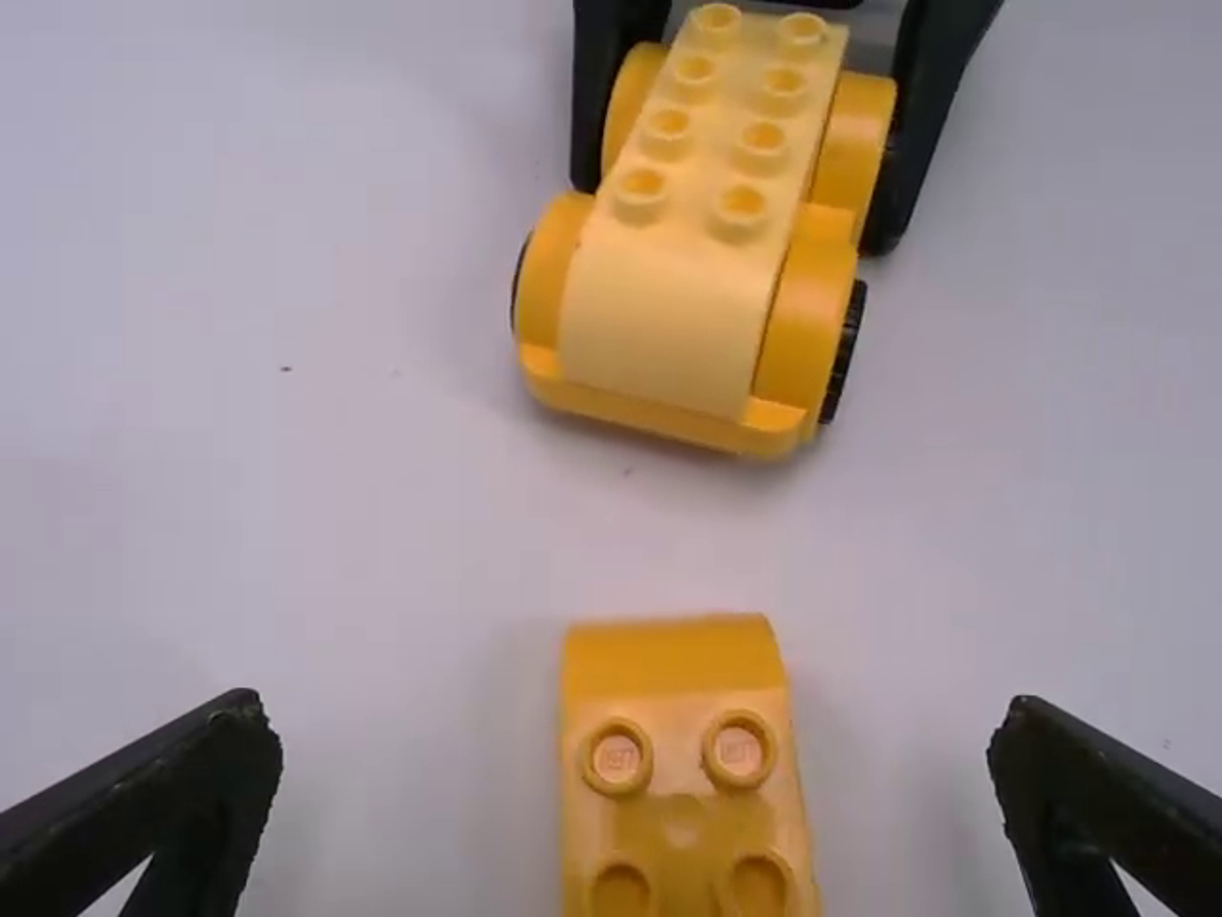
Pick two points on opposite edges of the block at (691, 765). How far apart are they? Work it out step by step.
Real size ≈ 3.1 cm
Edges: (560, 768), (797, 764)
Apparent size = √((797 - 560)² + (768 - 764)²) = 237 px
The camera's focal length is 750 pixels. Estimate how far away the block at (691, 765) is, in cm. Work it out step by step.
Distance from the camera = focal length × real size / apparent size = 750 × 3.1 / 237 = 9.8 cm
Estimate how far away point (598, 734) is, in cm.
9.8
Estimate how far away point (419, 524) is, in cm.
13.8
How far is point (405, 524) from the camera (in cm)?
13.8
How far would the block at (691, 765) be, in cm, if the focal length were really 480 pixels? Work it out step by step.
Distance from the camera = focal length × real size / apparent size = 480 × 3.1 / 237 = 6.3 cm
